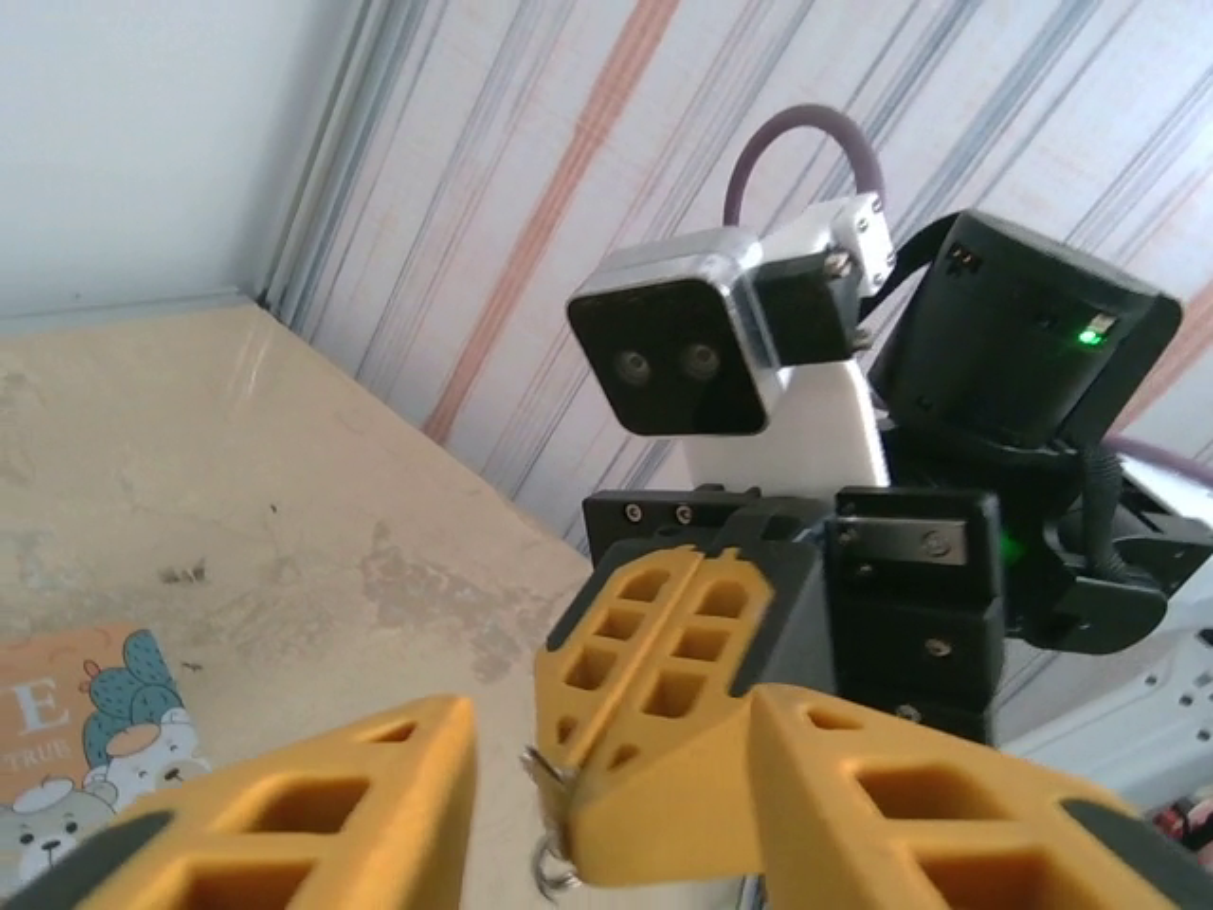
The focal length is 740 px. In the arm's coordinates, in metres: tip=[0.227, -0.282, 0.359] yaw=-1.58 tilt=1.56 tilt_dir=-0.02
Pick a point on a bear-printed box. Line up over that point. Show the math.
Bear-printed box: pixel (99, 734)
Going straight down, the gripper lands: below the image
Error right in the image: about -0.106 m
Error up in the image: about 0.160 m
Image right, in the arm's axes = (cos(yaw), sin(yaw)) = (cos(-1.58), sin(-1.58)) = (-0.009, -1.000)
Image up, in the arm's axes = (-sin(yaw), cos(yaw)) = (1.000, -0.009)
Move = error right * image right + error up * image up = -0.106 * (-0.009, -1.000) + 0.160 * (1.000, -0.009) = (0.161, 0.105) m
Target = tip + move = (0.227, -0.282) + (0.161, 0.105) = (0.388, -0.177) m
Distance to move = sqrt(0.161^2 + 0.105^2) = 0.192 m
Lined up to begin with (within 0.02 m)? 0.192 >= 0.02, so no
